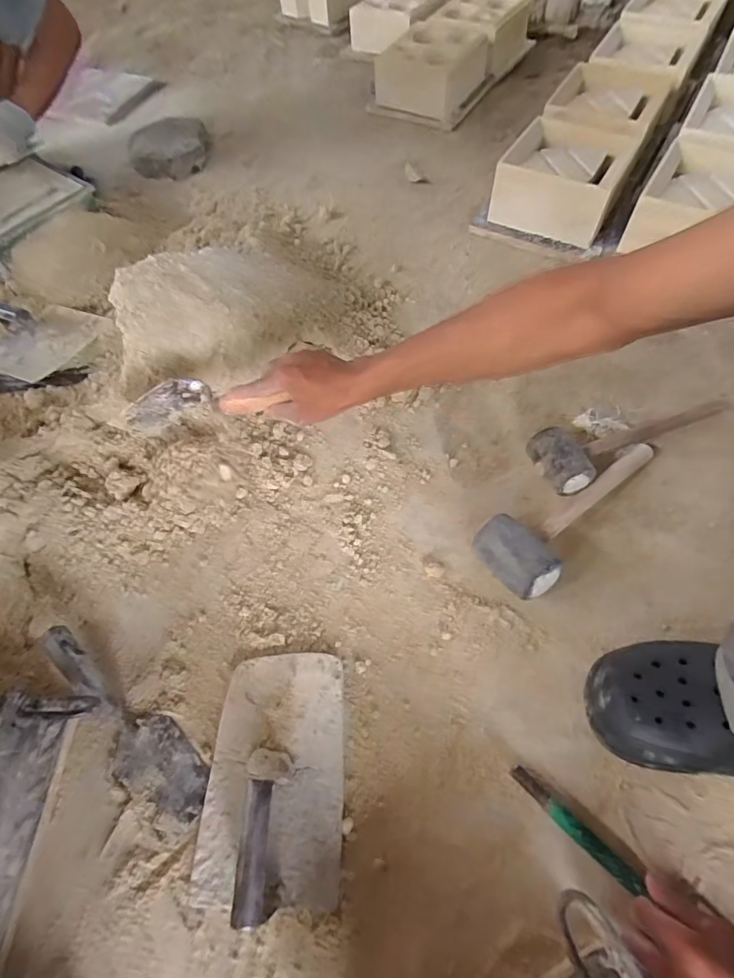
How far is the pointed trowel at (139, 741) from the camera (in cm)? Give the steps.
Edges: (42, 642), (203, 803)
True span ≈ 24.9 cm
Span in pixels = √((203 − 42)² + (803 − 642)²) = 228 px
Focal length ≈ 470 px
Distance from the camera = focal length × true span / span in pixels = 470 × 24.9 / 228 = 51.3 cm
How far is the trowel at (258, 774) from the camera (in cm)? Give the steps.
Edges: (272, 654), (262, 924)
True span ≈ 26.9 cm
Span in pixels = √((272 − 262)² + (924 − 654)²) = 270 px
Distance from the camera = focal length × true span / span in pixels = 470 × 26.9 / 270 = 46.8 cm
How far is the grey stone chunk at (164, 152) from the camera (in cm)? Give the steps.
Edges: (127, 147), (210, 147)
True span ≈ 19.7 cm
Span in pixels = 210 − 127 = 83 px
Distance from the camera = focal length × true span / span in pixels = 470 × 19.7 / 83 = 111.6 cm
